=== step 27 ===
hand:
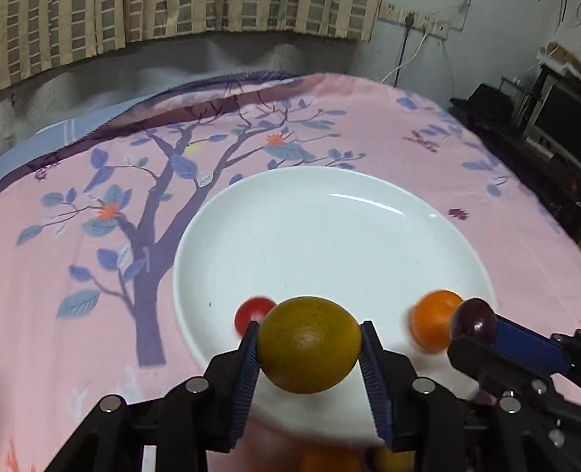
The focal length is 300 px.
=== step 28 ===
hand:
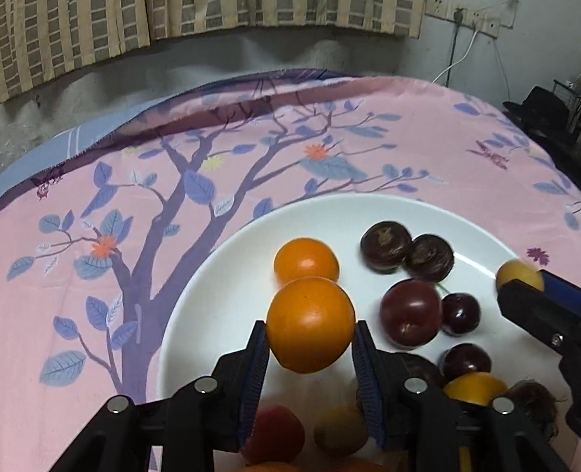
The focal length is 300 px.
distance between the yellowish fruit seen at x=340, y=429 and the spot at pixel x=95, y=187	32.2 centimetres
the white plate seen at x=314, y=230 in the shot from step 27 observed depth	27.2 centimetres
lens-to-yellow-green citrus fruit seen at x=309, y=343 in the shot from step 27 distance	9.3 centimetres
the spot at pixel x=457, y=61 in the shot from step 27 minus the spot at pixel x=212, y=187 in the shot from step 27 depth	66.3 centimetres
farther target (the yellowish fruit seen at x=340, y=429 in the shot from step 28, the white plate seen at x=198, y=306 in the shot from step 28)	The white plate
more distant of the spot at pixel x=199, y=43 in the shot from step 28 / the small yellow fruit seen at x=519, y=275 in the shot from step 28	The spot at pixel x=199, y=43 in the shot from step 28
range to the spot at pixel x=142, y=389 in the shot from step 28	14.2 centimetres
